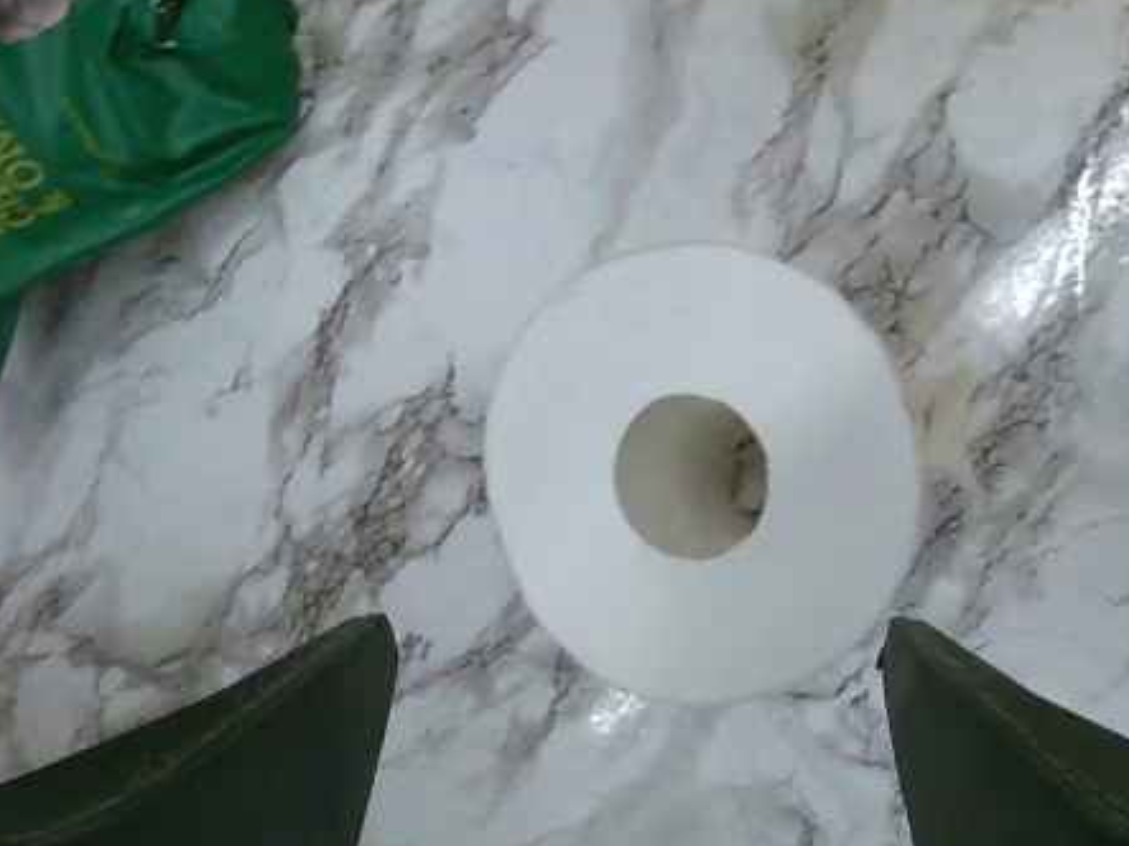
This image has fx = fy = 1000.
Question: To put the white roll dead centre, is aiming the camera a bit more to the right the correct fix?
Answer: Yes

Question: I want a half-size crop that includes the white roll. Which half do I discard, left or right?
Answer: Left

